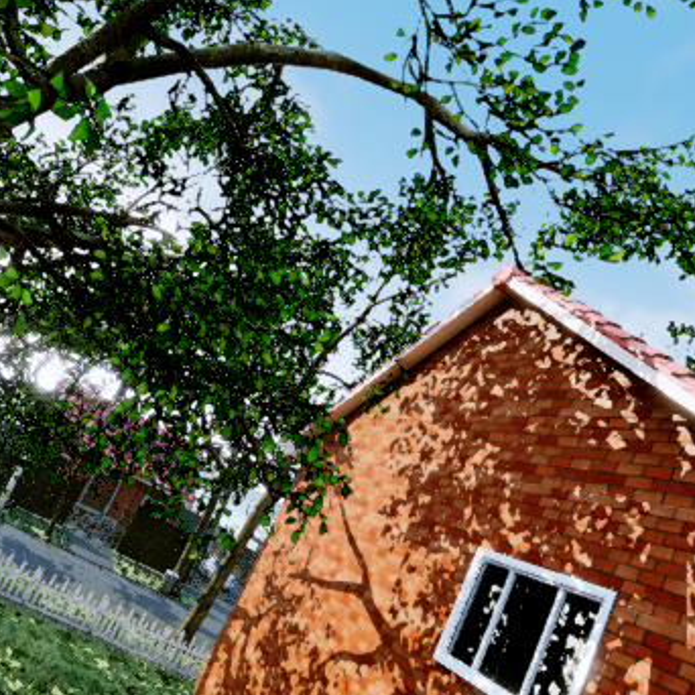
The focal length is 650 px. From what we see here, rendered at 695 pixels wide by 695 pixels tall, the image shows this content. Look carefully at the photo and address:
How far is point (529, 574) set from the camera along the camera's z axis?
7.28 metres

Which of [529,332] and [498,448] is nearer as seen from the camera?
[498,448]

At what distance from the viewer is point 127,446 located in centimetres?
660

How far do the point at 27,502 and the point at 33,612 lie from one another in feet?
50.8

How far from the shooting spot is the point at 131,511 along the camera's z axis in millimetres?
37030

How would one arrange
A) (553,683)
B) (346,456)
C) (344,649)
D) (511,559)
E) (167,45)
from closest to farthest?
(553,683) < (511,559) < (167,45) < (344,649) < (346,456)

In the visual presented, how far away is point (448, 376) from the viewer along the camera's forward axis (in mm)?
10893

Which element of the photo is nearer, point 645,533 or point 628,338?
point 645,533

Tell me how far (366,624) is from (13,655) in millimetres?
8598

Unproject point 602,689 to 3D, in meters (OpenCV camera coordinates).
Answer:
(2.14, 2.96, 5.92)

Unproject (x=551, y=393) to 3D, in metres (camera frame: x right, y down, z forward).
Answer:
(2.46, 0.59, 8.58)

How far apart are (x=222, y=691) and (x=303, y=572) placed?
9.22 feet

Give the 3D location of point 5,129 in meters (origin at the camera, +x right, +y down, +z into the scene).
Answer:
(-4.16, -2.64, 7.42)

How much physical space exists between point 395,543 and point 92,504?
31.5 meters

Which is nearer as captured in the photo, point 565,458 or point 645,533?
point 645,533

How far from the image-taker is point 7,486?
2644 cm

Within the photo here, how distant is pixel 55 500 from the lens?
30.3 meters

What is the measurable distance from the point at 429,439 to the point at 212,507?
915 inches

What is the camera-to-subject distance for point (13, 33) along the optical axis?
7669 millimetres

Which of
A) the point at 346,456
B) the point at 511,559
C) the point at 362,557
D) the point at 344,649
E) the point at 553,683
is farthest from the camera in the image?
the point at 346,456

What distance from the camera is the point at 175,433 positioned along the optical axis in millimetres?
6770

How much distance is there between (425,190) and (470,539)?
4271 millimetres

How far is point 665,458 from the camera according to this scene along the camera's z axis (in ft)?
22.0
